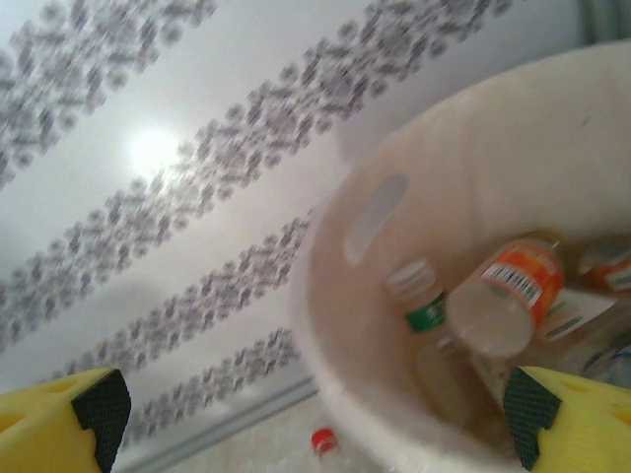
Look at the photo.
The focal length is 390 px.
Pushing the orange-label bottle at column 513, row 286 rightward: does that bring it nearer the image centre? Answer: no
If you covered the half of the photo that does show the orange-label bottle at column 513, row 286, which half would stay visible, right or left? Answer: left
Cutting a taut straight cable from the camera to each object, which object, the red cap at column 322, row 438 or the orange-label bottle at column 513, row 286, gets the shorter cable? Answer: the orange-label bottle
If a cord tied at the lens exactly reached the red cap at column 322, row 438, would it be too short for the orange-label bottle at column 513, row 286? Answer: no
